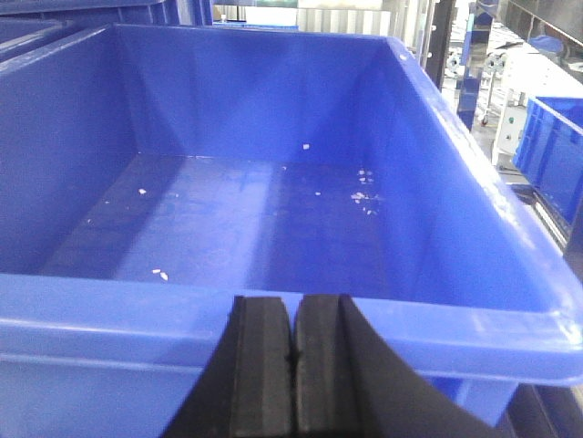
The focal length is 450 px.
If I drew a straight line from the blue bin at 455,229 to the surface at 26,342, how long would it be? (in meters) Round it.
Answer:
0.20m
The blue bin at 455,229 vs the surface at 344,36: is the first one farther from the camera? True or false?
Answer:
False
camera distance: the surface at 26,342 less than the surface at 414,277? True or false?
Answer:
True
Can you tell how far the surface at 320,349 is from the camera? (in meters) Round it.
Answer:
0.09m
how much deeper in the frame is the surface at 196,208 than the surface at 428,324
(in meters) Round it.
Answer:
0.36m
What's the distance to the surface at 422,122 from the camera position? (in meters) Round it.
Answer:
0.32m
